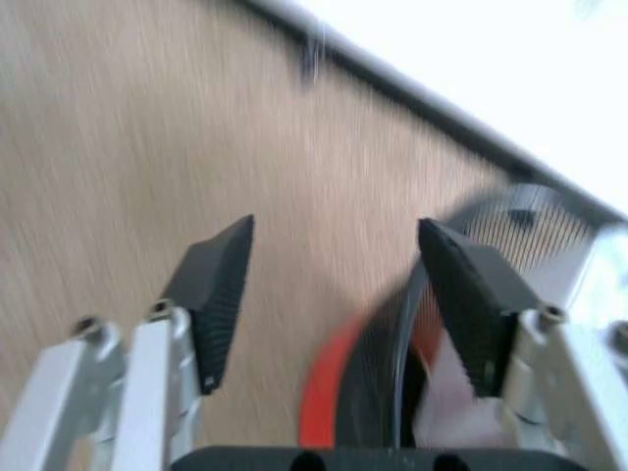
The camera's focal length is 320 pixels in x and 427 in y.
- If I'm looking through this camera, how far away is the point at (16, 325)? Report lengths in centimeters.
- 32.4 cm
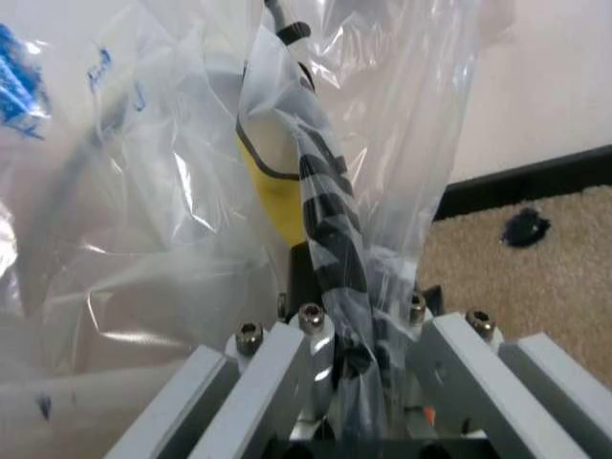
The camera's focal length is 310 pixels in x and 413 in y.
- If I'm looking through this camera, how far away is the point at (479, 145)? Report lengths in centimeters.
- 42.9 cm
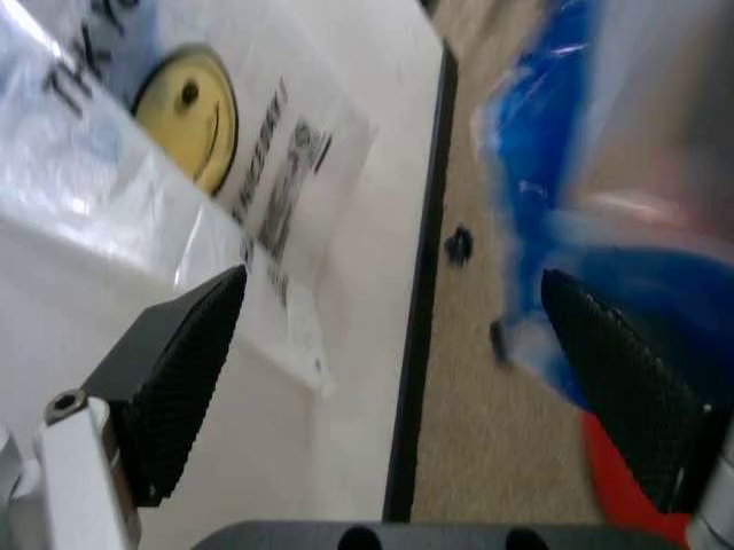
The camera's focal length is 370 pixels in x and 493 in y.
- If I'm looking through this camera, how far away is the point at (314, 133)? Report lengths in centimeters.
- 42.9 cm
